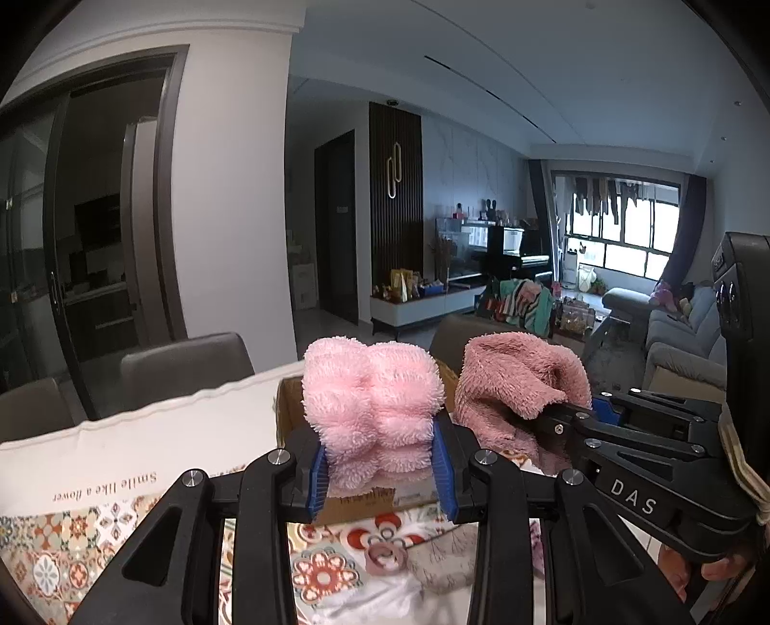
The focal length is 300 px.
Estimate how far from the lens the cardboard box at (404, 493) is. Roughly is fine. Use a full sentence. Along the camera's viewing axis, the cardboard box at (404, 493) is 32 centimeters out.
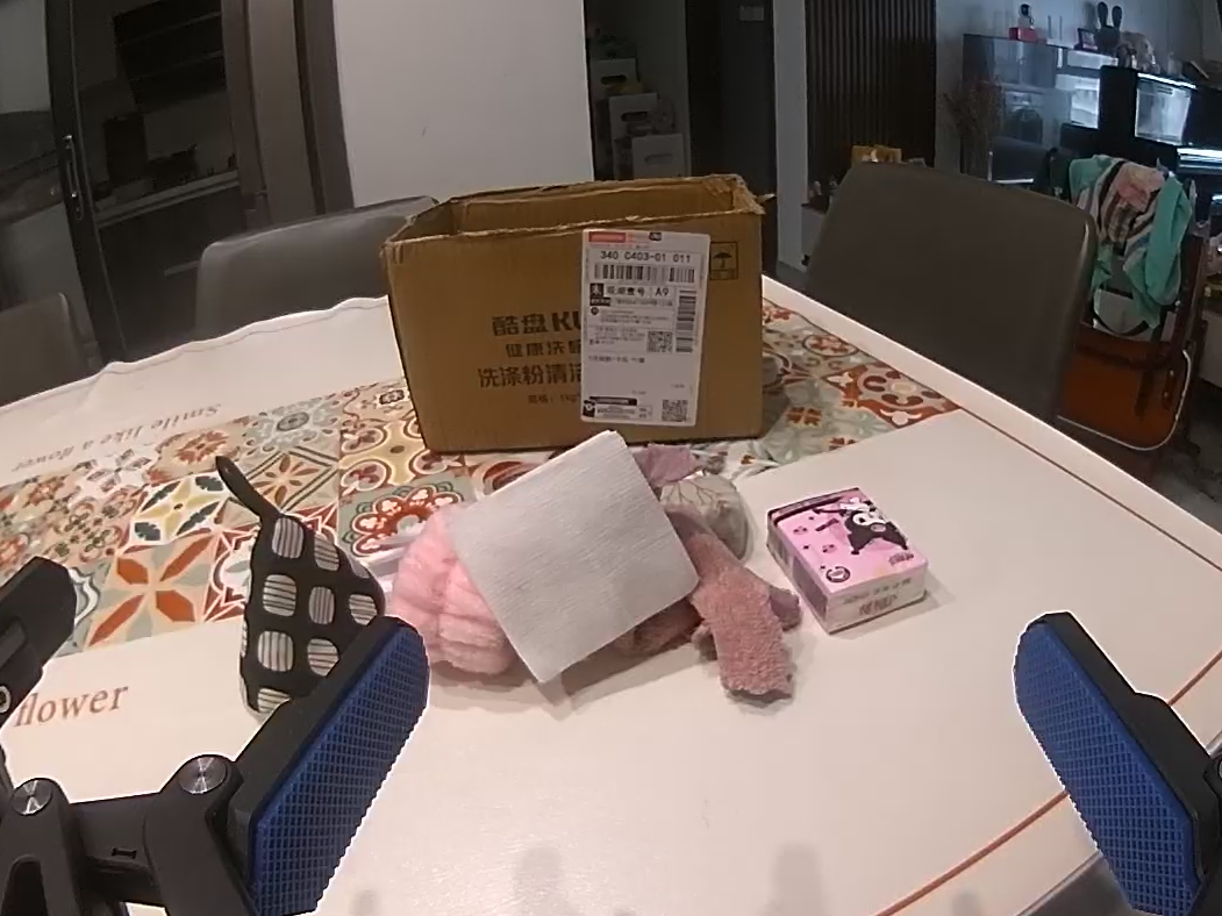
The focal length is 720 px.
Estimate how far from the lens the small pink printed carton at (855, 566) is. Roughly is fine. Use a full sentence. Along the camera's viewing axis, the small pink printed carton at (855, 566) is 31 centimeters out.
